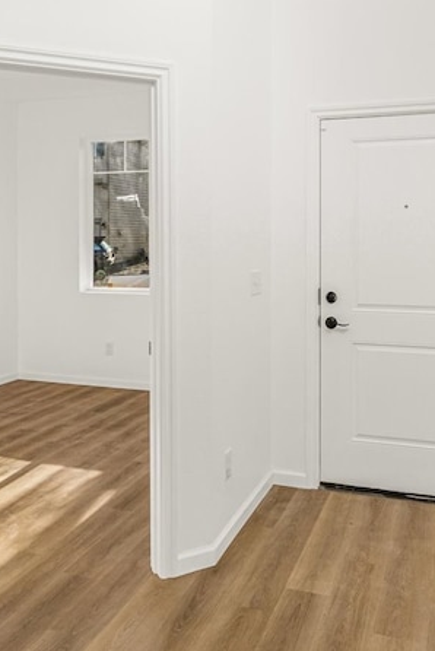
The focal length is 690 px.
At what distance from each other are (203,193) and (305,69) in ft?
4.01

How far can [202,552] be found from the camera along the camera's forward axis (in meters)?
3.02

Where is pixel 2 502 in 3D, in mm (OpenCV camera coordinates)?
(-1117, 901, 3751)

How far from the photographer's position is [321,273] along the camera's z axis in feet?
12.2

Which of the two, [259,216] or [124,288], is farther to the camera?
[124,288]

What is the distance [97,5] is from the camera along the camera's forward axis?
253cm

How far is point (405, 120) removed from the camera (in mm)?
3460

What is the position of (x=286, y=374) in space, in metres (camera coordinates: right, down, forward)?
(0.38, 0.25, 3.83)

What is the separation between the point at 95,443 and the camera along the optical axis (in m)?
4.79

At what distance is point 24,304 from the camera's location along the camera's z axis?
6.81 meters

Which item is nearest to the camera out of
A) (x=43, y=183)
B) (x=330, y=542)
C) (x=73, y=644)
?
(x=73, y=644)

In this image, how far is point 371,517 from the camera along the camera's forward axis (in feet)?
11.5

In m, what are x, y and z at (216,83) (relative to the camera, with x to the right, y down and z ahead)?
(0.00, -1.05, 2.88)

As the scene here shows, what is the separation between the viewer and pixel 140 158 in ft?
20.7

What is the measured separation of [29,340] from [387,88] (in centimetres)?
455

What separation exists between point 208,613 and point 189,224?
4.84 feet

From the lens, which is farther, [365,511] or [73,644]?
[365,511]

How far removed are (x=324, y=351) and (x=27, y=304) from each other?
389 centimetres

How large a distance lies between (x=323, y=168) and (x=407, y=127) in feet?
1.59

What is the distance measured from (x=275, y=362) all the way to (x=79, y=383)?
3.27 meters

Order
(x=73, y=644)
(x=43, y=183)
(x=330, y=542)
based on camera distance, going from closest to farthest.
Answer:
1. (x=73, y=644)
2. (x=330, y=542)
3. (x=43, y=183)

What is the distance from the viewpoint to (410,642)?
8.19ft

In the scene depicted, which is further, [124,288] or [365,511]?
[124,288]
